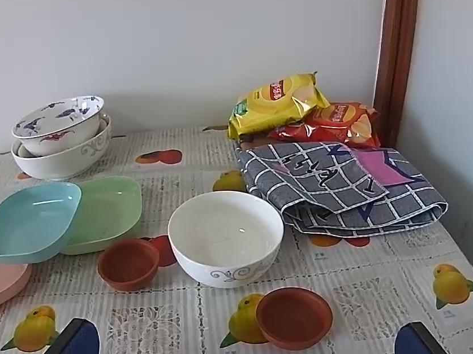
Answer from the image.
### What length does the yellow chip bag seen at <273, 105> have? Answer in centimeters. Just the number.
16.6

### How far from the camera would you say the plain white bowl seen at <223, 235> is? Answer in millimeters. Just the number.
414

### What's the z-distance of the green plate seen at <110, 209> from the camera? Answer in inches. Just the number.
19.0

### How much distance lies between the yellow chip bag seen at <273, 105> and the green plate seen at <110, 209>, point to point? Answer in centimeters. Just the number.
32.4

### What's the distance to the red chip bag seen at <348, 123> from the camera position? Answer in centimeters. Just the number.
56.8

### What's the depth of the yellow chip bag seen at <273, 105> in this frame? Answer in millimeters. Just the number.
582

